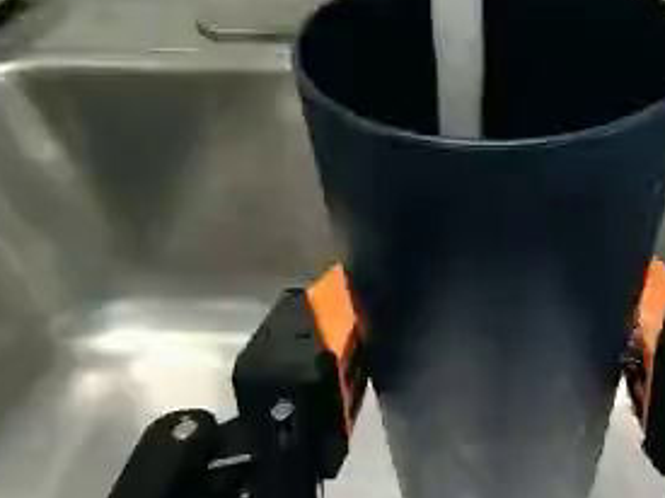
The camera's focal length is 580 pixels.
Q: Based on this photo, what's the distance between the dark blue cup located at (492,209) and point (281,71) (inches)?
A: 10.6
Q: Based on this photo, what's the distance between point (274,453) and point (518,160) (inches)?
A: 3.2
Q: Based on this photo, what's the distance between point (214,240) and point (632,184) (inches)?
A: 14.1
